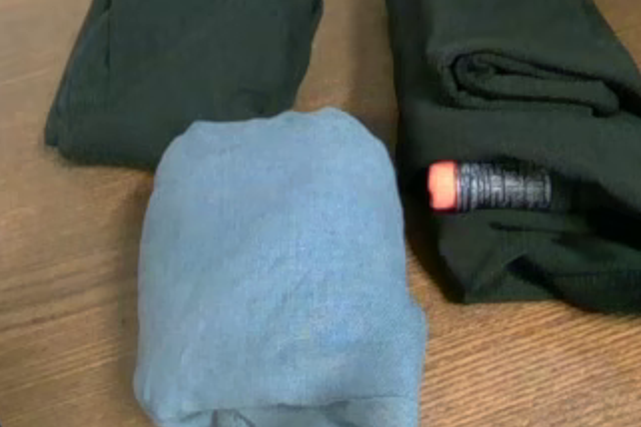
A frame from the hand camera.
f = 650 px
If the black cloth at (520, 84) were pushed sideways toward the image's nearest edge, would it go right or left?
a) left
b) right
b
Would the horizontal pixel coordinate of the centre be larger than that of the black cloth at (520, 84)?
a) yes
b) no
b
